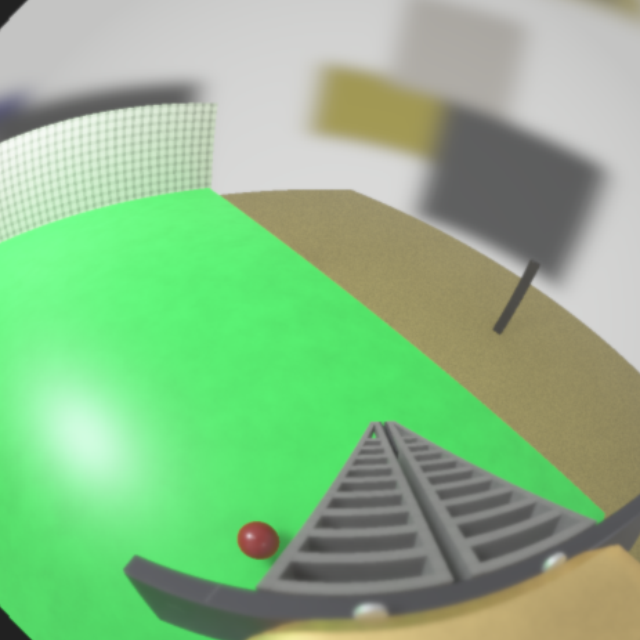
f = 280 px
1. How far back from the lens is pixel (293,451) (mm)?
296
2. If I'm looking through this camera, how far away is the ball @ (257,541) (mm)?
180
3. What's the distance to pixel (249,447) from the camera position (mm)?
291
4. Let me know the depth of pixel (210,237). Give it in mm.
710
